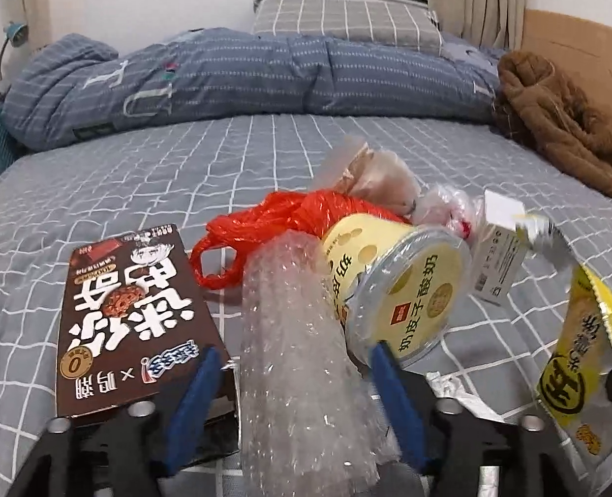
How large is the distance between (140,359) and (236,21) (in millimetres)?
1243

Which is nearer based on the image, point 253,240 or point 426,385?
point 426,385

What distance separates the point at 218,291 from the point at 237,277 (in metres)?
0.035

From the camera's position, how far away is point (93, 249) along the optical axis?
0.184 meters

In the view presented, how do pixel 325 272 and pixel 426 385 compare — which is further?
pixel 325 272

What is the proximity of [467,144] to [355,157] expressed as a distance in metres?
0.554

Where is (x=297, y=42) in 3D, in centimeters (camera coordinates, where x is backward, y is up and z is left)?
(-64.1, 52.7, 1.5)

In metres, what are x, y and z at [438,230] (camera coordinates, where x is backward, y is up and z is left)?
(-0.142, 0.010, -0.066)

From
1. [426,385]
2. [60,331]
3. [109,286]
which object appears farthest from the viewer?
[109,286]

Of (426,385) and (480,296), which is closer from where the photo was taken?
(426,385)

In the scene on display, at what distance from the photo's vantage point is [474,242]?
0.219 metres

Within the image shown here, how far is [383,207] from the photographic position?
0.787 feet

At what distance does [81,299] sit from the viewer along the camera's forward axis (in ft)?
0.467

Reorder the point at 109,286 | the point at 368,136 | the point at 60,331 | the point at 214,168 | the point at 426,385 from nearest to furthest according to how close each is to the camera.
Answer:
the point at 426,385 < the point at 60,331 < the point at 109,286 < the point at 214,168 < the point at 368,136

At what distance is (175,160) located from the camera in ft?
1.527

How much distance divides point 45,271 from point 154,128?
1.949 feet

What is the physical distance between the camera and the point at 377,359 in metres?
0.103

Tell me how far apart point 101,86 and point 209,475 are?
911mm

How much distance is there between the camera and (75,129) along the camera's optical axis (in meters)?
0.648

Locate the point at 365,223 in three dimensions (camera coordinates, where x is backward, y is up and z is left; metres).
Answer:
(-0.175, 0.015, -0.035)

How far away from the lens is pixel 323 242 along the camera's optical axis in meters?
0.187

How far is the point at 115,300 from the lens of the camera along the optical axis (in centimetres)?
14.5
